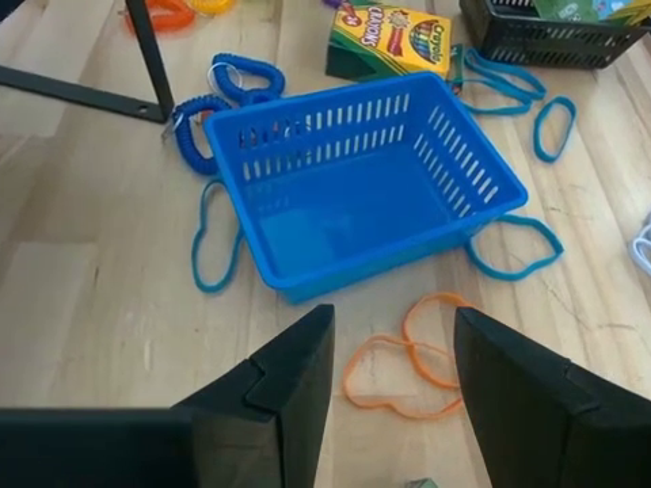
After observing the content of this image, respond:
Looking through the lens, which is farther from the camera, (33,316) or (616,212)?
(616,212)

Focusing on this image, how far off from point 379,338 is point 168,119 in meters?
0.208

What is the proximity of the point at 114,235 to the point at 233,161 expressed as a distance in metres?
0.082

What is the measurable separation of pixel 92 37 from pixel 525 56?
1.175ft

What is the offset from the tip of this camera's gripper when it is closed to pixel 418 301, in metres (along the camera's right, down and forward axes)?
(0.037, 0.015, 0.153)

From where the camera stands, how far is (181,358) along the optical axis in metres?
0.235

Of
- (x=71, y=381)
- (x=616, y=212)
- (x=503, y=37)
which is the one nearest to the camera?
(x=71, y=381)

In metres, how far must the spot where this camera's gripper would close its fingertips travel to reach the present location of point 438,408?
0.146

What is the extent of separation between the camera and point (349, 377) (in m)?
0.235

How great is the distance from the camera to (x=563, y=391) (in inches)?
2.40

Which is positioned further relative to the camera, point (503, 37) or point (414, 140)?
point (503, 37)

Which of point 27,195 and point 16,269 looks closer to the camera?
point 16,269

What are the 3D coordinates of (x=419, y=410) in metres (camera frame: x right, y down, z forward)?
(0.050, 0.088, 0.229)

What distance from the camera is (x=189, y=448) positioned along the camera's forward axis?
3.5cm

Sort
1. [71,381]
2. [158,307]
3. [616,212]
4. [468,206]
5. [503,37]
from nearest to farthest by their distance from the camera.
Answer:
[71,381], [158,307], [468,206], [616,212], [503,37]

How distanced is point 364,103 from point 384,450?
203mm

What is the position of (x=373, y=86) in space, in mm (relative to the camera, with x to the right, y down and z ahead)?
(30, -98, 272)

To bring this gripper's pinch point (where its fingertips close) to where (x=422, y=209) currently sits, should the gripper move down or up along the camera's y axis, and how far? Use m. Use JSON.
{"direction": "up", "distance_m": 0.043}

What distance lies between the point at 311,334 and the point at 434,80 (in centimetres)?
24.1

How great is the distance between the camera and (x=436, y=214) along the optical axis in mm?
293

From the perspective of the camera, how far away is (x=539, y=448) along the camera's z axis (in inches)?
2.49

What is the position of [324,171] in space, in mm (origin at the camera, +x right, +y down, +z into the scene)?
(0, -50, 304)

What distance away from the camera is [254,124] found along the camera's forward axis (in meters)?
0.258

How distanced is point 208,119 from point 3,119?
163 mm

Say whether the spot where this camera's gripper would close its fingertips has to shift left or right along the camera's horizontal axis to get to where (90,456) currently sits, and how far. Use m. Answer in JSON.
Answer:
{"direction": "left", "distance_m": 0.038}

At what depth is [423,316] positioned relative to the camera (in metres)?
0.256

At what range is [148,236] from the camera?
270mm
